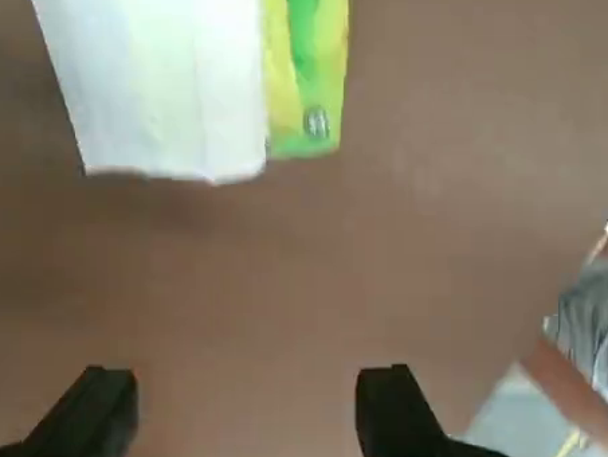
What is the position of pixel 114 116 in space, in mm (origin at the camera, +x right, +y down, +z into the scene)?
(-96, -57, 256)

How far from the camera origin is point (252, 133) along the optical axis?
0.242 meters

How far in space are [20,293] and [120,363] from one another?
3.29 inches

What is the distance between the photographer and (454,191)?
0.413 metres

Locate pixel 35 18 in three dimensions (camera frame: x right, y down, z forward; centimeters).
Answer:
(-13.4, -10.5, 25.0)

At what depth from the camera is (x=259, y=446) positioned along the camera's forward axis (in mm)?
439

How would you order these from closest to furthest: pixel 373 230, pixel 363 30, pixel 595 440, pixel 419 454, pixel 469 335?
pixel 419 454, pixel 363 30, pixel 373 230, pixel 469 335, pixel 595 440

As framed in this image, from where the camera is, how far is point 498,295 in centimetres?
48.8

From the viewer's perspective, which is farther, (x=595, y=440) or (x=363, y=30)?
(x=595, y=440)

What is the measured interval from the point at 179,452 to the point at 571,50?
436mm

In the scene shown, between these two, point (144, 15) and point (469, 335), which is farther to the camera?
point (469, 335)

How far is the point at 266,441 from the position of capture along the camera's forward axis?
440 mm

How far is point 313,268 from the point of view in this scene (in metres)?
0.386

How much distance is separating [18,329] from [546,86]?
16.35 inches

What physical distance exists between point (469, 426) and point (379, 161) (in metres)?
0.336

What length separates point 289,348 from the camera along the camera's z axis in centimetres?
40.8

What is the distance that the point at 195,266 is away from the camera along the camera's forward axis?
0.344 metres
